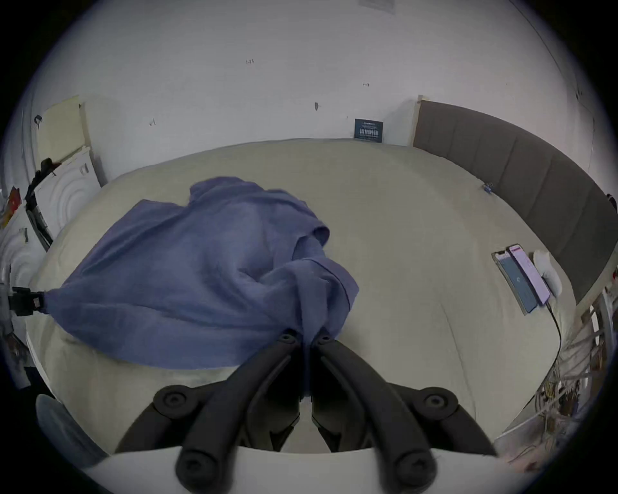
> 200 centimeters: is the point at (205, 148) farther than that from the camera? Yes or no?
No.
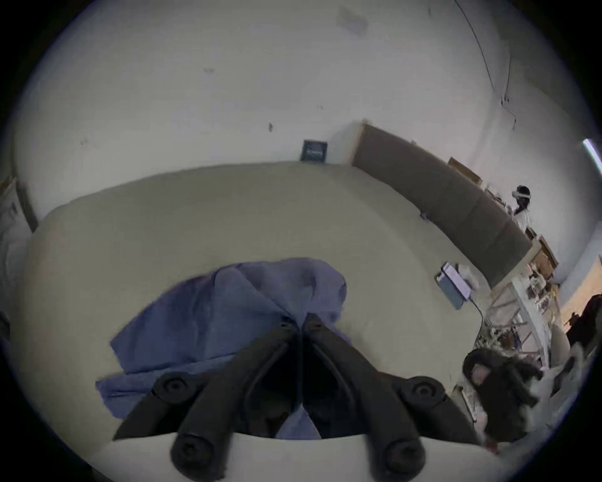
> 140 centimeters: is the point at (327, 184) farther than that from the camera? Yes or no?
No.
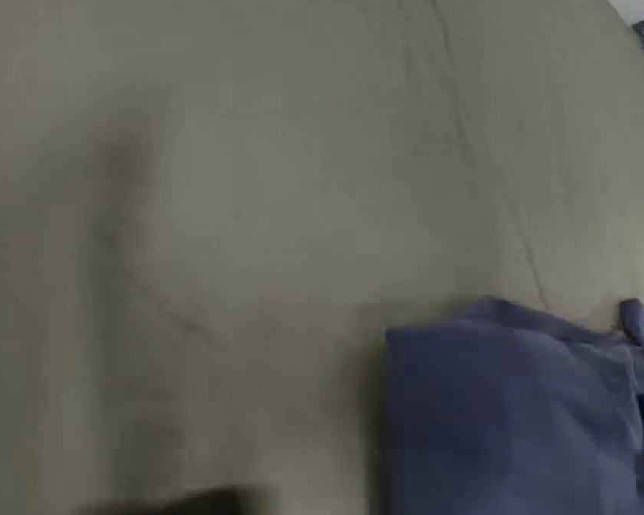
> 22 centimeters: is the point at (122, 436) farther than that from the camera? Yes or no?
No.
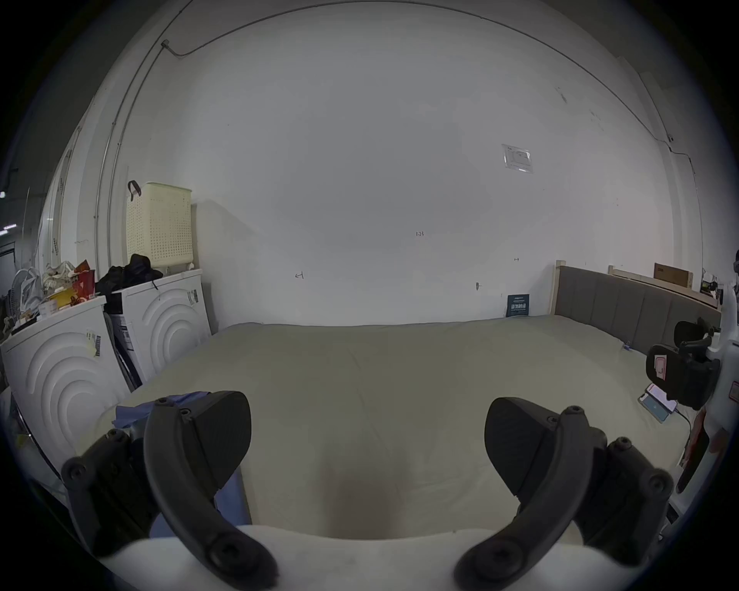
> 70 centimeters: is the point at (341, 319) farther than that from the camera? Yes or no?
Yes.
